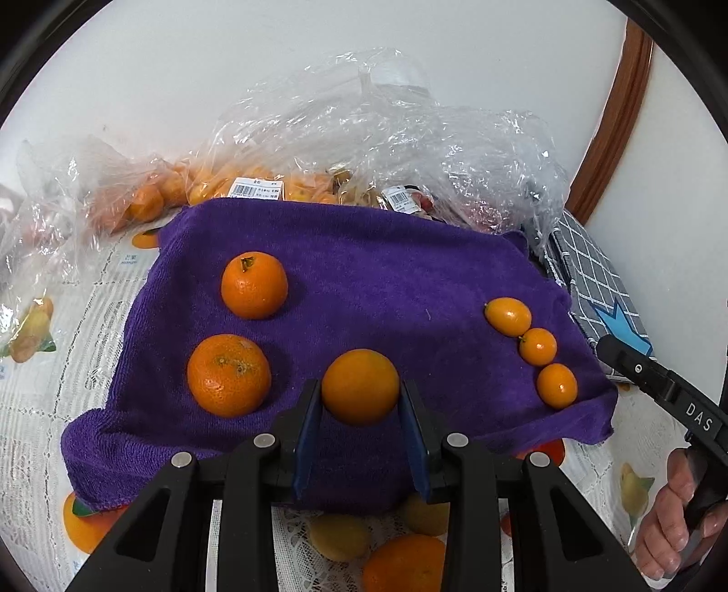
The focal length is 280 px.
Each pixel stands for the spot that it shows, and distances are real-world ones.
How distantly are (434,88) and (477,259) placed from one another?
0.851ft

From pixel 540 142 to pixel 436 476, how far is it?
0.341m

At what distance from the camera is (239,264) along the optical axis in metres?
0.151

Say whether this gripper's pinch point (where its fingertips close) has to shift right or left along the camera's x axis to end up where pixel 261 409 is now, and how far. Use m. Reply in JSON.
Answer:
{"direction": "left", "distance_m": 0.050}

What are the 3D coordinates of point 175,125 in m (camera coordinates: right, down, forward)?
(-0.233, -0.239, 0.233)

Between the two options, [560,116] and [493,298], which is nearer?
[493,298]

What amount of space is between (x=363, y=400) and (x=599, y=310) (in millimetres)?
367

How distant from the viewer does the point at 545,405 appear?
170mm

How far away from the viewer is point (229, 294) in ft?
0.490

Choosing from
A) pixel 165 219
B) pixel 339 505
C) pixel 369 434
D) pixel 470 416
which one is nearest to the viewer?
pixel 339 505

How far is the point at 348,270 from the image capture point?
224mm

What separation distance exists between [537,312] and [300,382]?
21.6cm

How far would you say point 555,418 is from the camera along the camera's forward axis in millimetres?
128

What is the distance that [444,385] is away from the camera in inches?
6.63

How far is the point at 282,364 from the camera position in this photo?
0.153 metres

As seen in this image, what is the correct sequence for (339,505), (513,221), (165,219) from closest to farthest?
1. (339,505)
2. (165,219)
3. (513,221)

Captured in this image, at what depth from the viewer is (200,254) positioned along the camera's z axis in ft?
0.564

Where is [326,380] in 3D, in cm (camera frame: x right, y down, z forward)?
(-1.3, 2.6, 11.0)

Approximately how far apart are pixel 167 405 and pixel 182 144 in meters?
0.327

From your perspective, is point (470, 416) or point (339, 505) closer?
point (339, 505)

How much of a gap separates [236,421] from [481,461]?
0.364 ft

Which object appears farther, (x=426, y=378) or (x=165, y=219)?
(x=165, y=219)

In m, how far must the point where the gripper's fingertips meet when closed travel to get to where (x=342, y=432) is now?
0.027

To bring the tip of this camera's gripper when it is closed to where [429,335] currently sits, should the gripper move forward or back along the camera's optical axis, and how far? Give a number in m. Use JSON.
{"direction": "forward", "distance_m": 0.065}

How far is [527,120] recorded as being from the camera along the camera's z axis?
196 mm

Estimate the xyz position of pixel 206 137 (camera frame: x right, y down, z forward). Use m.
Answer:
(-0.185, -0.214, 0.247)

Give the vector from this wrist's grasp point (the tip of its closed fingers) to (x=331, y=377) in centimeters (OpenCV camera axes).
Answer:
(-1.1, -1.0, -2.2)
